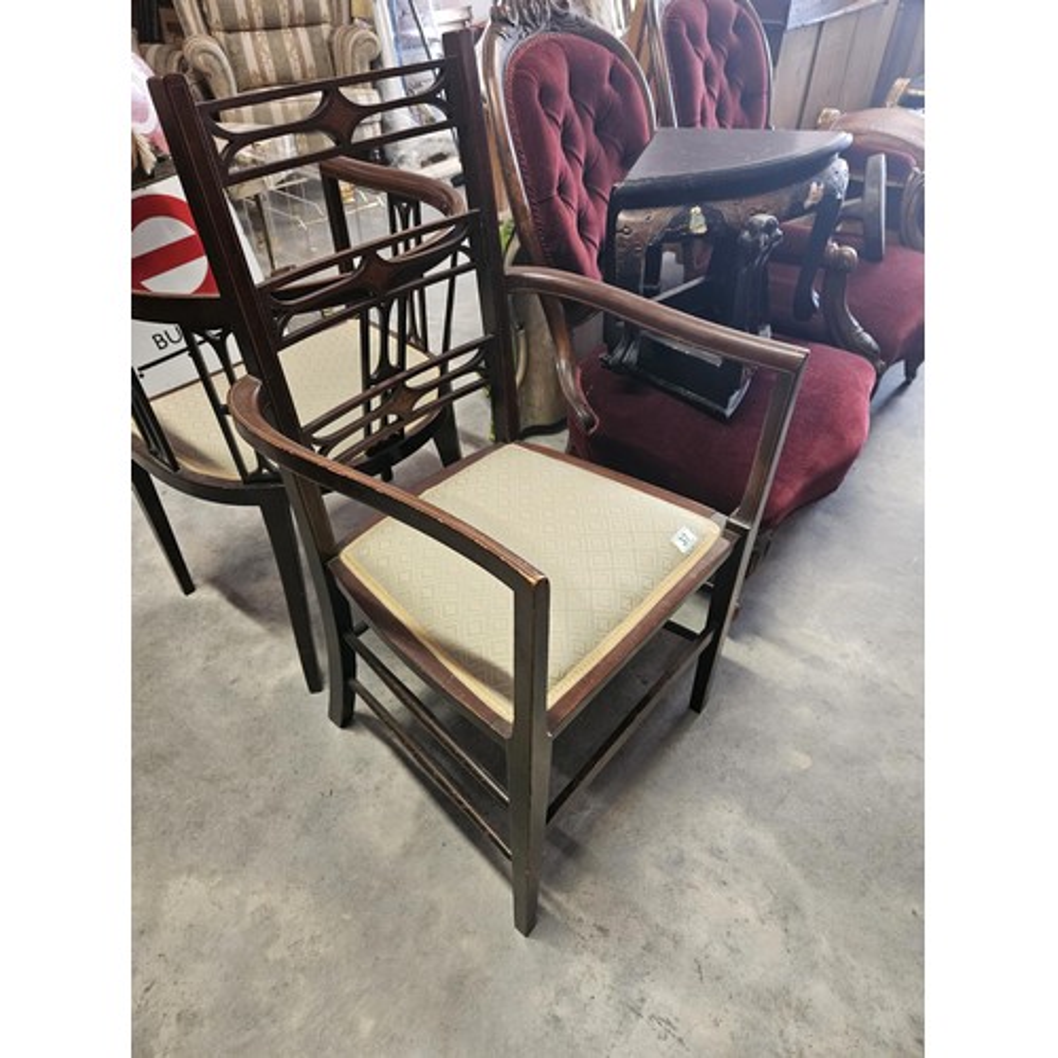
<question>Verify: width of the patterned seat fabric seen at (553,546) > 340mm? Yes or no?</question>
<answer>Yes.</answer>
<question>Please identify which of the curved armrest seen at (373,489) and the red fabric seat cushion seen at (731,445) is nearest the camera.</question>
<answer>The curved armrest.</answer>
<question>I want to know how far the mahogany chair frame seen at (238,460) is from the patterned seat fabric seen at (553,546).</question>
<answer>About 527mm.</answer>
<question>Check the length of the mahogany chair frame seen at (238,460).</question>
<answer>About 697mm.</answer>
